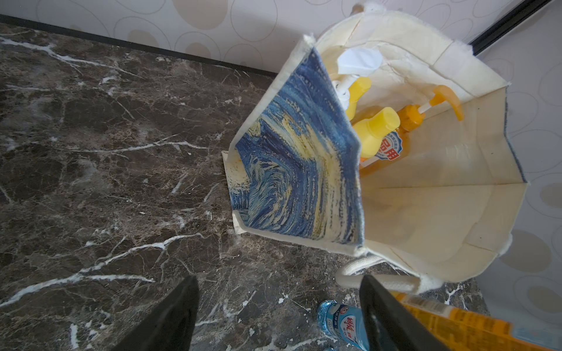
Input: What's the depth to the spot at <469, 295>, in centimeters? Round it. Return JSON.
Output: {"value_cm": 53}
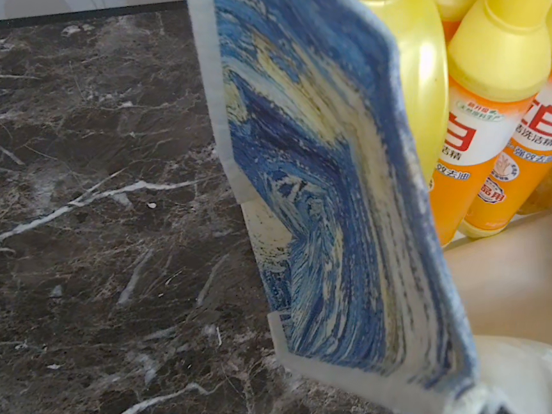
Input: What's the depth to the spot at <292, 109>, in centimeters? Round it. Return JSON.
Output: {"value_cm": 16}
